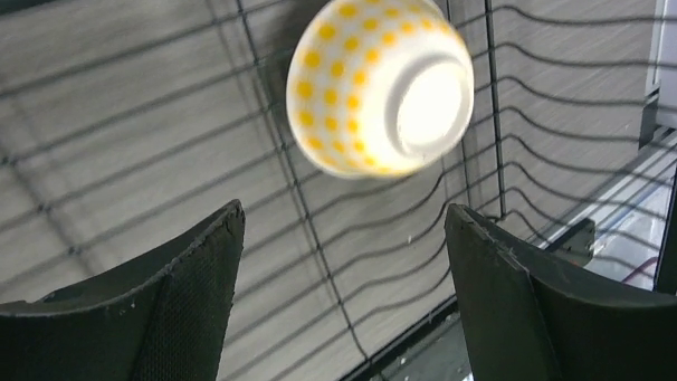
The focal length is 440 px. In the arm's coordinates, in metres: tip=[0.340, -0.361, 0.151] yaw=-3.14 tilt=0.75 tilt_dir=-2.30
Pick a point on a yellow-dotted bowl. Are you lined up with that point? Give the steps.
Yellow-dotted bowl: at (381, 88)
Where the gripper would land if lowered vertically: (232, 119)
Gap right in the image ≈ 0.054 m
Gap up in the image ≈ 0.025 m
Image right, in the arm's axes = (cos(yaw), sin(yaw)) = (cos(-3.14), sin(-3.14)) = (-1.000, -0.002)
Image up, in the arm's axes = (-sin(yaw), cos(yaw)) = (0.002, -1.000)
Move = gap right * image right + gap up * image up = 0.054 * (-1.000, -0.002) + 0.025 * (0.002, -1.000) = (-0.054, -0.025) m
New position = tip + move = (0.340, -0.361) + (-0.054, -0.025) = (0.286, -0.386) m
Length of the move = sqrt((-0.054)^2 + (-0.025)^2) = 0.060 m
Lined up (within 0.02 m)? 0.060 >= 0.02, so no
